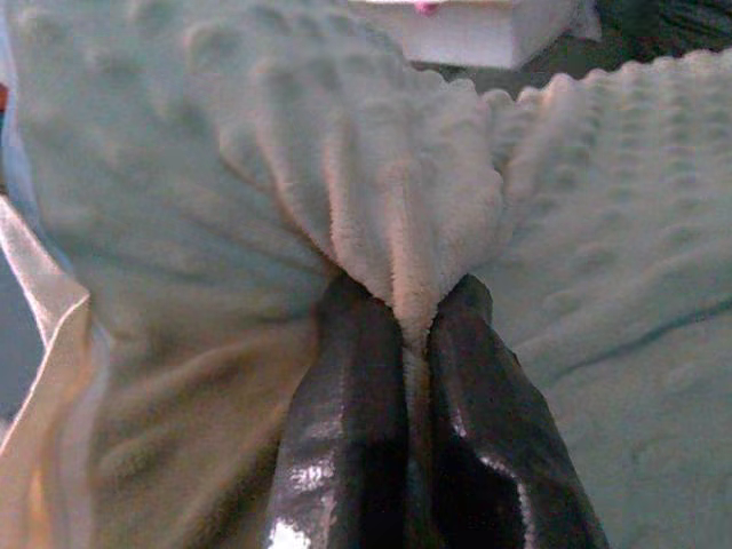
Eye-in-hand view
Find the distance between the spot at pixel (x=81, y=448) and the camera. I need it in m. About 0.07 m.
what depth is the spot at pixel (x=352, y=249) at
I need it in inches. About 3 in.
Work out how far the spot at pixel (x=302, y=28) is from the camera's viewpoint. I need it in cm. About 11 cm.
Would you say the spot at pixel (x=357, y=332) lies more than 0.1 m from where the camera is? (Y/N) N.
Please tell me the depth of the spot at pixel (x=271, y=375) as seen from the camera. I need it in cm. About 9 cm.
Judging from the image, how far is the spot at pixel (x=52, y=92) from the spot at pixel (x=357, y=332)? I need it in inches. About 3 in.
